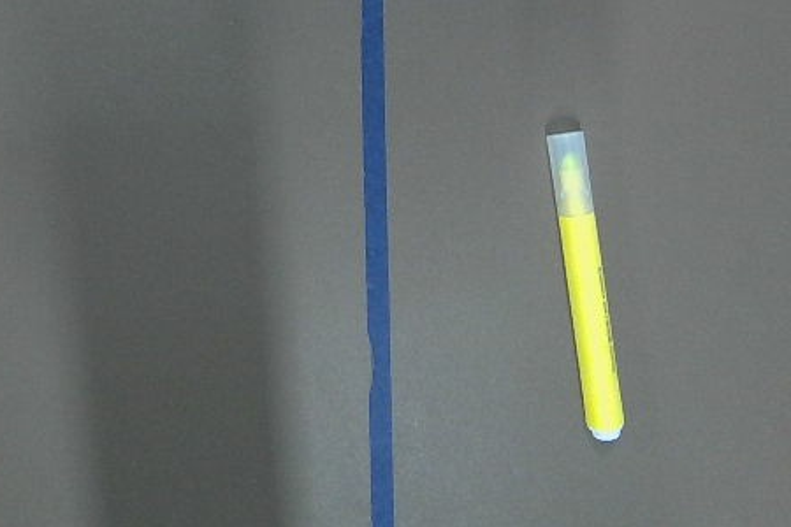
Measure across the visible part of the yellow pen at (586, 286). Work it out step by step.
Physical size ≈ 13.4 cm
Edge pixels: (564, 131), (608, 439)
Size in pixels = √((608 - 564)² + (439 - 131)²) = 311 px
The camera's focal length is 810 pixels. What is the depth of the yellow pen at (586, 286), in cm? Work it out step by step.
Distance = focal length · physical size / size in pixels = 810 · 13.4 / 311 = 34.9 cm
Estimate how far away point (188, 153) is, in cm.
35.9
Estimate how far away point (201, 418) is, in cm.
36.4
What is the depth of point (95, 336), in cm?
36.4
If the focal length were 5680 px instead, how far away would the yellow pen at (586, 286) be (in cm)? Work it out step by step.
Distance = focal length · physical size / size in pixels = 5680 · 13.4 / 311 = 244.7 cm
